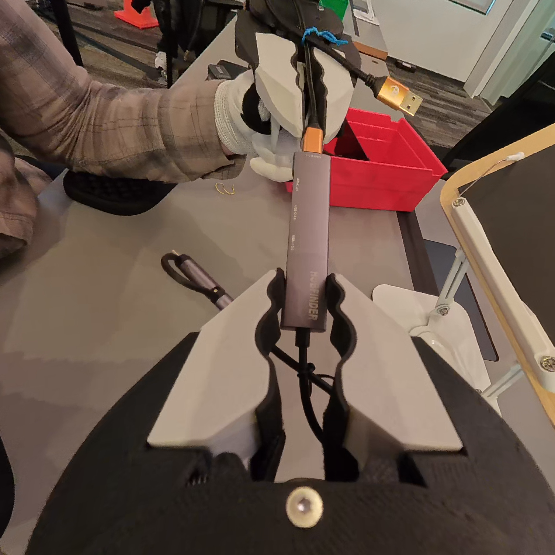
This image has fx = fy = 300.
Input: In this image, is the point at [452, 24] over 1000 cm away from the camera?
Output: no
